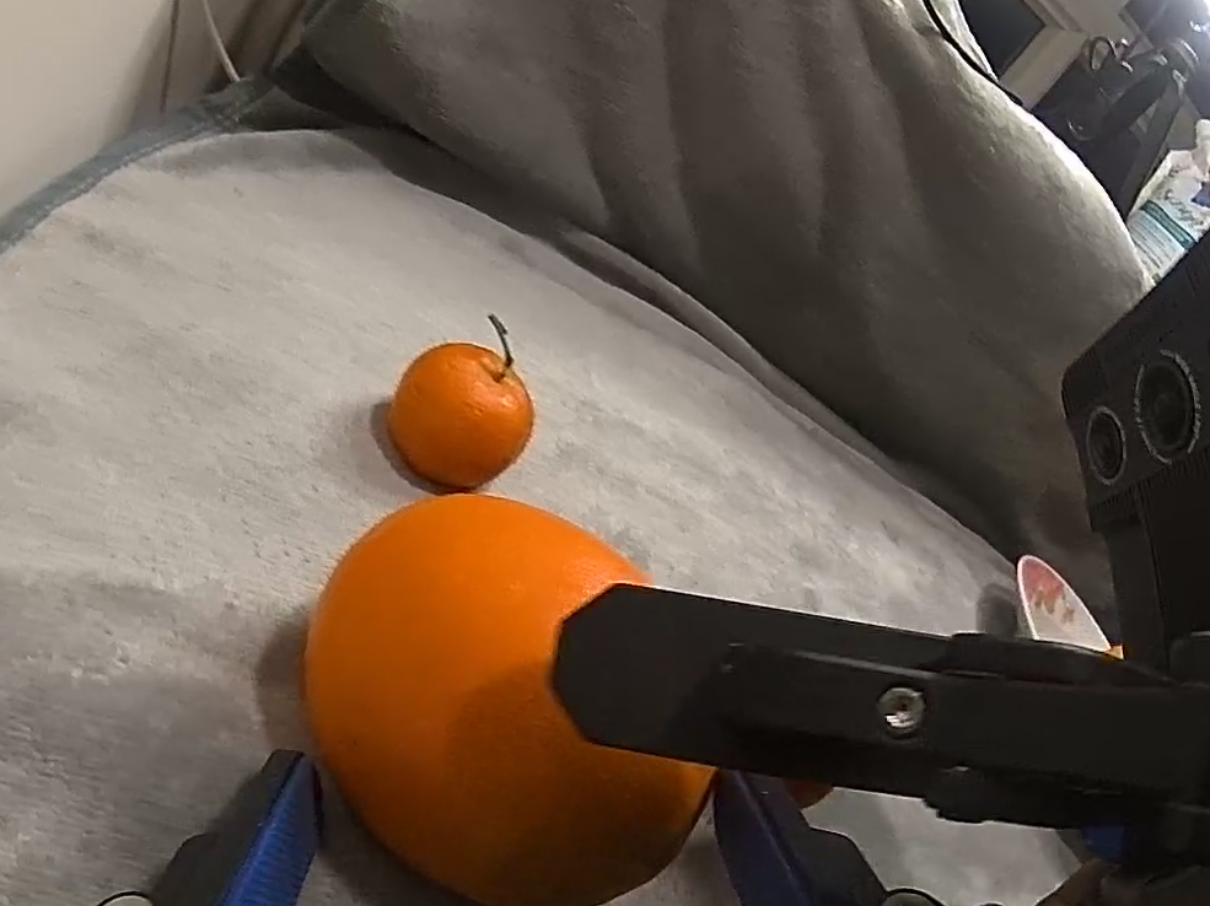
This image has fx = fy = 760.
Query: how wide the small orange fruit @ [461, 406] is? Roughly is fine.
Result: Roughly 36 millimeters.
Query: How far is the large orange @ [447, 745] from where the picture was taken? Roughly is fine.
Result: Roughly 99 millimeters.
